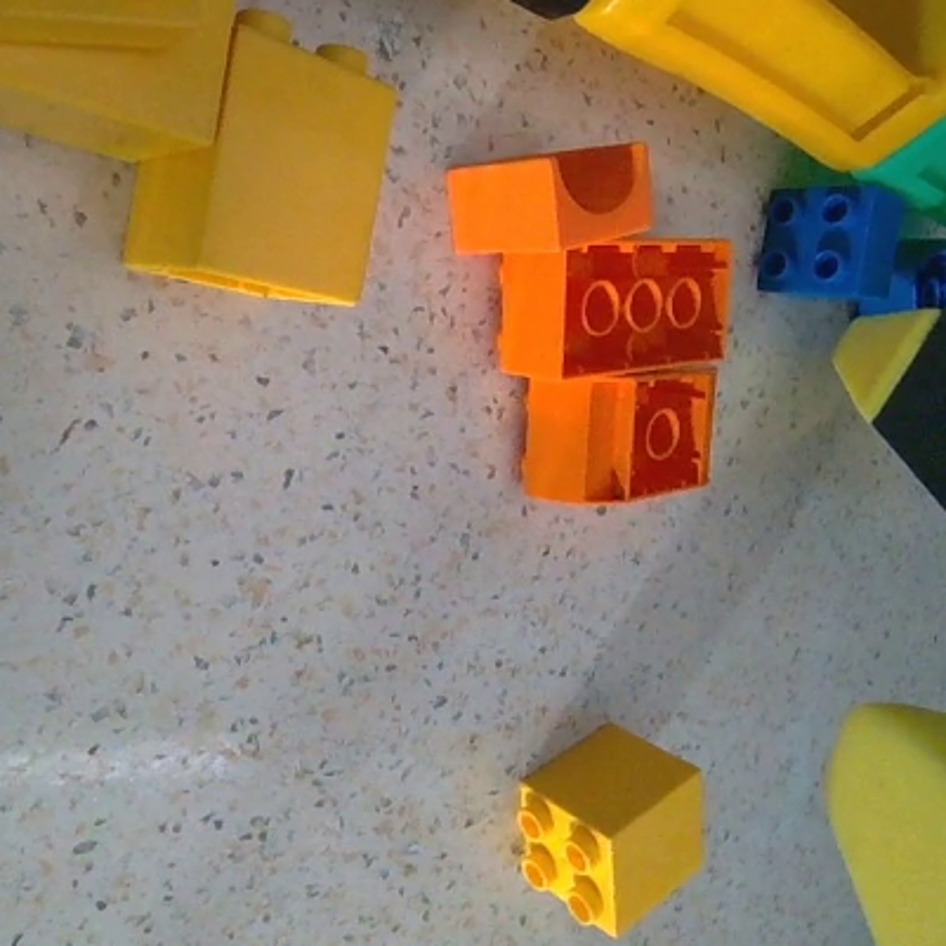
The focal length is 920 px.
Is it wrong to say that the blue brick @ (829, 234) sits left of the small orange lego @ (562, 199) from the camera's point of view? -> Yes.
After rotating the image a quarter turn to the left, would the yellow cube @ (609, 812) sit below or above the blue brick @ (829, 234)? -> Below.
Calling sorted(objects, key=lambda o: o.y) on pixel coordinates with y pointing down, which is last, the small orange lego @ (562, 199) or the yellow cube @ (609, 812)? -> The yellow cube.
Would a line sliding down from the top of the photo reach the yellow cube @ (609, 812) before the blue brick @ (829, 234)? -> No.
